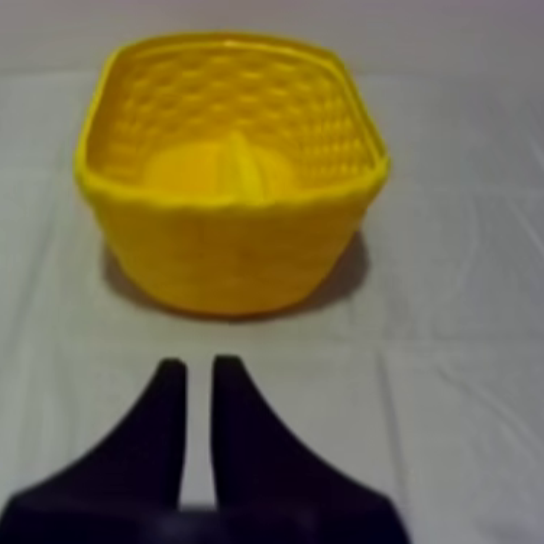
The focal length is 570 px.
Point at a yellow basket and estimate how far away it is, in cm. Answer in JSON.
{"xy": [230, 161], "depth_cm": 47.0}
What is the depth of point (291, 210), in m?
0.281
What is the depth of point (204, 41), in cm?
42.5
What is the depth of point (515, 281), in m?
0.390
